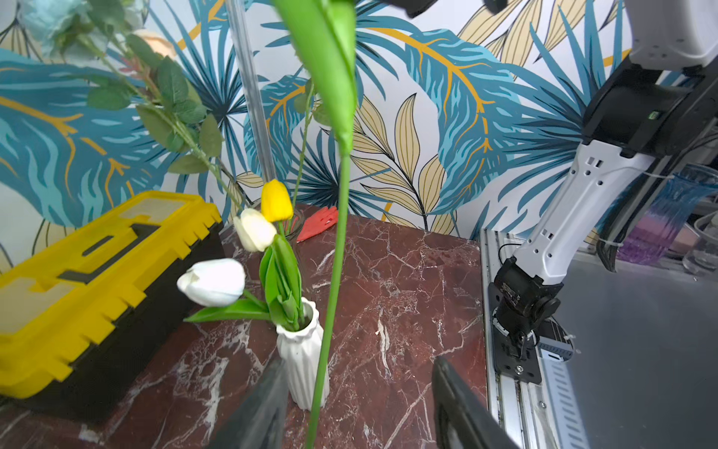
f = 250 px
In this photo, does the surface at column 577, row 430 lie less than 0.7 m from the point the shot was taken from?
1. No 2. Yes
2
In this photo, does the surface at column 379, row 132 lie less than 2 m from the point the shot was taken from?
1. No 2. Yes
2
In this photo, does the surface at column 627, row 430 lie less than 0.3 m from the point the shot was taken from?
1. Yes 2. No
2
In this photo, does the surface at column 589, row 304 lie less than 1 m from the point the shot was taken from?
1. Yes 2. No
1
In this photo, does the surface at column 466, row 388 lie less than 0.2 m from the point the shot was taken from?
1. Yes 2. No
1
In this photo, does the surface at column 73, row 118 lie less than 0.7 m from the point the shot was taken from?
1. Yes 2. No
1
